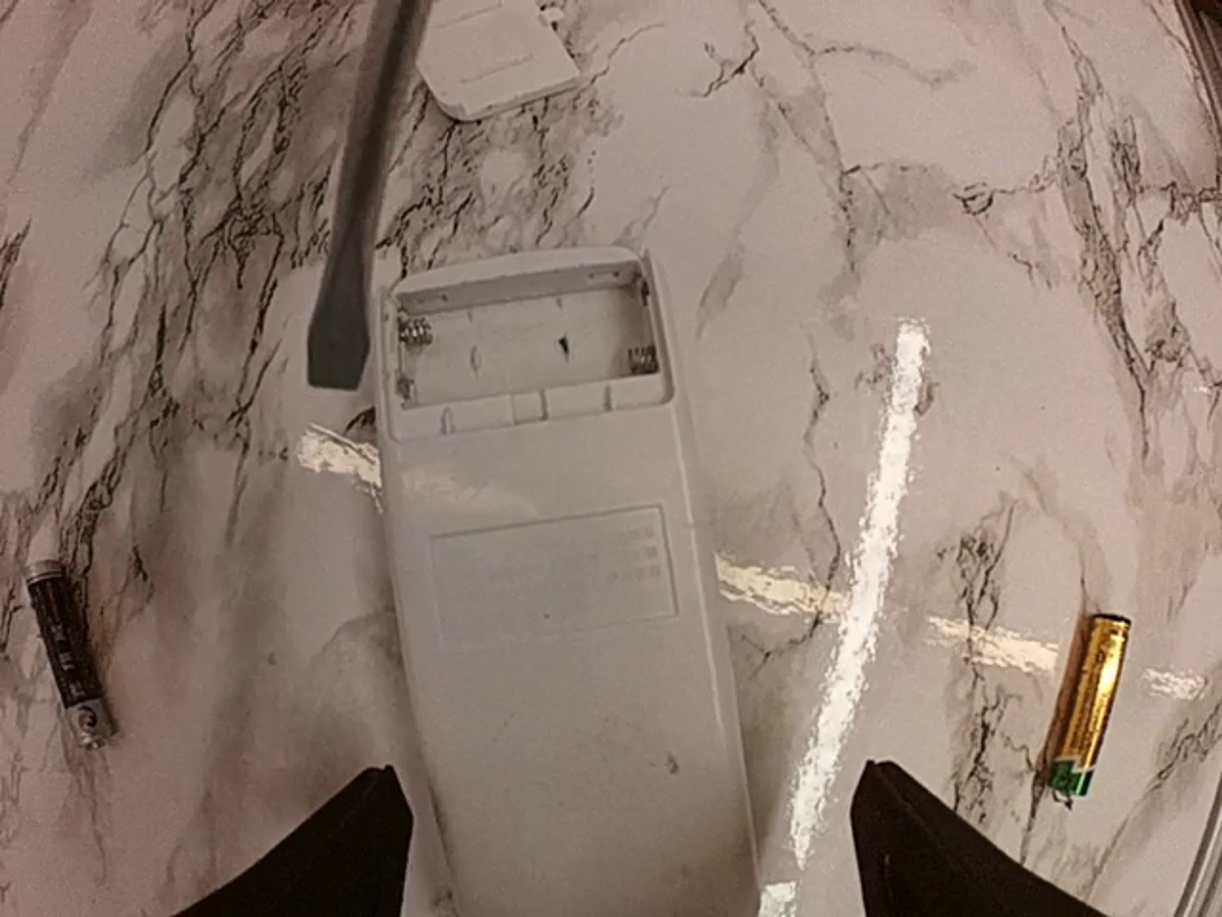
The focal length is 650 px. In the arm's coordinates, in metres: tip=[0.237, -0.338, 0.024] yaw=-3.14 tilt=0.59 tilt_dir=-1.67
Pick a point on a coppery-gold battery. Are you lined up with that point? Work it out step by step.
Coppery-gold battery: at (1104, 640)
Going straight down, the gripper lands at: (629, 803)
Error right in the picture ≈ 0.110 m
Error up in the picture ≈ 0.016 m
Picture right, in the arm's axes = (cos(yaw), sin(yaw)) = (cos(-3.14), sin(-3.14)) = (-1.000, -0.002)
Picture up, in the arm's axes = (-sin(yaw), cos(yaw)) = (0.002, -1.000)
Move = error right * picture right + error up * picture up = 0.110 * (-1.000, -0.002) + 0.016 * (0.002, -1.000) = (-0.110, -0.016) m
New position = tip + move = (0.237, -0.338) + (-0.110, -0.016) = (0.127, -0.354) m
Length of the move = sqrt((-0.110)^2 + (-0.016)^2) = 0.111 m
Lined up (within 0.02 m)? 0.111 >= 0.02, so no
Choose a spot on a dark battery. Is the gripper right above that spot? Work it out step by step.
Dark battery: at (96, 734)
Going straight down, the gripper lands at: (629, 803)
Error right in the picture ≈ -0.120 m
Error up in the picture ≈ -0.003 m
Picture right, in the arm's axes = (cos(yaw), sin(yaw)) = (cos(-3.14), sin(-3.14)) = (-1.000, -0.002)
Picture up, in the arm's axes = (-sin(yaw), cos(yaw)) = (0.002, -1.000)
Move = error right * picture right + error up * picture up = -0.120 * (-1.000, -0.002) + (-0.003) * (0.002, -1.000) = (0.120, 0.003) m
New position = tip + move = (0.237, -0.338) + (0.120, 0.003) = (0.357, -0.335) m
Length of the move = sqrt(0.120^2 + 0.003^2) = 0.120 m
Lined up (within 0.02 m)? 0.120 >= 0.02, so no
